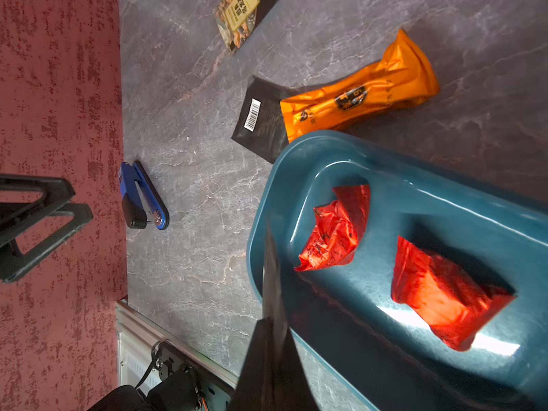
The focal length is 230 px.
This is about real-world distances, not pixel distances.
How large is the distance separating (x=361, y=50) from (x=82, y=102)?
596 millimetres

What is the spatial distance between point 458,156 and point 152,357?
575mm

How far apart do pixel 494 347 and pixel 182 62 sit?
1.656 feet

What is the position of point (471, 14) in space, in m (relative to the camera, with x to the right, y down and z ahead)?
(0.154, -0.139, 0.180)

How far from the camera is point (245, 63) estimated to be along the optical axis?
0.307 meters

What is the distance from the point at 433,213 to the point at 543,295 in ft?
0.271

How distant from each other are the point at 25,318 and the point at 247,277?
498mm

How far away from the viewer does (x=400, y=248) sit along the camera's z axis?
19.7 centimetres

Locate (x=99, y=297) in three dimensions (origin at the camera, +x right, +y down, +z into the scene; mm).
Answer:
(-428, 209, 559)

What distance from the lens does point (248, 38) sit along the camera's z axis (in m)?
0.303

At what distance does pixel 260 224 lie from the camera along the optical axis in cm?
22.8

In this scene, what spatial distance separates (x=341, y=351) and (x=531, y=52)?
0.256m

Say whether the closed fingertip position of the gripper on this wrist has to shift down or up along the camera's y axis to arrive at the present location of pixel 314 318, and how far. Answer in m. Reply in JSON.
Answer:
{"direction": "down", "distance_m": 0.055}

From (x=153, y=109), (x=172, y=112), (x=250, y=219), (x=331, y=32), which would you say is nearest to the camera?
(x=331, y=32)

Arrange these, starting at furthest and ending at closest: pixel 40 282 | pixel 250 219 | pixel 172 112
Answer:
pixel 40 282 → pixel 172 112 → pixel 250 219

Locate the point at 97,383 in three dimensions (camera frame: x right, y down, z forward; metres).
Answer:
(-0.441, 0.414, 0.573)

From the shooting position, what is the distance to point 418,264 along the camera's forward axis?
0.182m

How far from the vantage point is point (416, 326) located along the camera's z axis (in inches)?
8.41

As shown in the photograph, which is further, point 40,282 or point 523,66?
point 40,282

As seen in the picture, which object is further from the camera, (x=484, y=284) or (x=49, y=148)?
(x=49, y=148)

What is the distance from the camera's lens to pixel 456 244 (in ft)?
0.635

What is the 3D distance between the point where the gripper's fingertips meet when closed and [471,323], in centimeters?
15.6

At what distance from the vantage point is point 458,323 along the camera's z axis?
16.4 centimetres

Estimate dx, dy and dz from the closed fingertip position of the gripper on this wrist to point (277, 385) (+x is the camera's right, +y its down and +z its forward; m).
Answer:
(0.002, -0.002, -0.030)

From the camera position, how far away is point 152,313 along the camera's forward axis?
483mm

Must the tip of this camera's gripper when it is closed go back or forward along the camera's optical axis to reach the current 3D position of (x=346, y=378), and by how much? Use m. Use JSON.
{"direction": "forward", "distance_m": 0.094}

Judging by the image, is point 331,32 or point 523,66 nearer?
point 523,66
